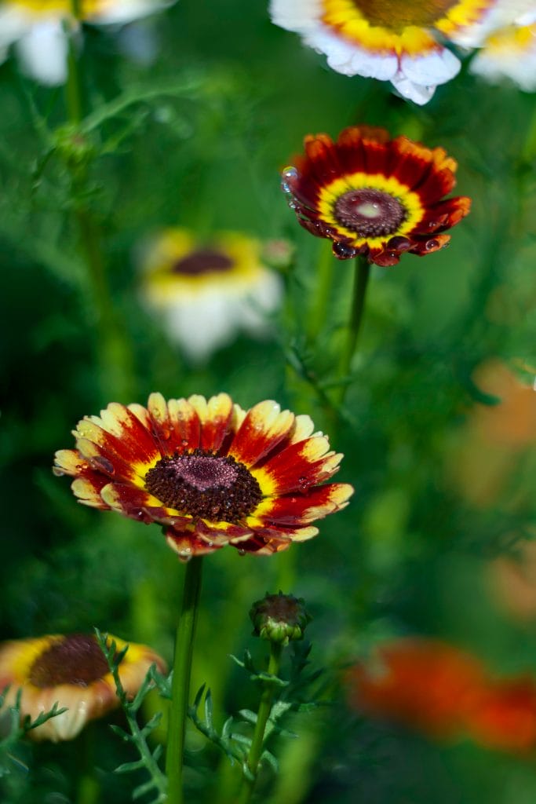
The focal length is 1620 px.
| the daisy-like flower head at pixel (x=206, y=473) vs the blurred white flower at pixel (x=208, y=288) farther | blurred white flower |
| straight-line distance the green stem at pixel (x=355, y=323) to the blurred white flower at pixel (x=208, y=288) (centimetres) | 23.4 |
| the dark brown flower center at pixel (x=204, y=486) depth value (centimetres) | 32.8 |
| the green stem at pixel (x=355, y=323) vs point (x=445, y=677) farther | point (x=445, y=677) |
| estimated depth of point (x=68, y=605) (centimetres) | 47.5 |
